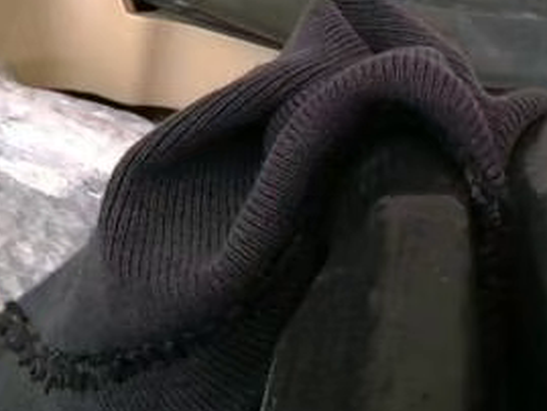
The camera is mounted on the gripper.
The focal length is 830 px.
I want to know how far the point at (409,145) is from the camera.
Roughly 3.1 in

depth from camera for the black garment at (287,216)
Roughly 3.3 in

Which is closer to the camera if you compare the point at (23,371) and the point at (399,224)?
The point at (399,224)

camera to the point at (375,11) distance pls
Roughly 3.9 in

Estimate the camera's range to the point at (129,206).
Roughly 3.9 in

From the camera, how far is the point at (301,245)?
Roughly 3.3 in

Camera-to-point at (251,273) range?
Roughly 3.4 in

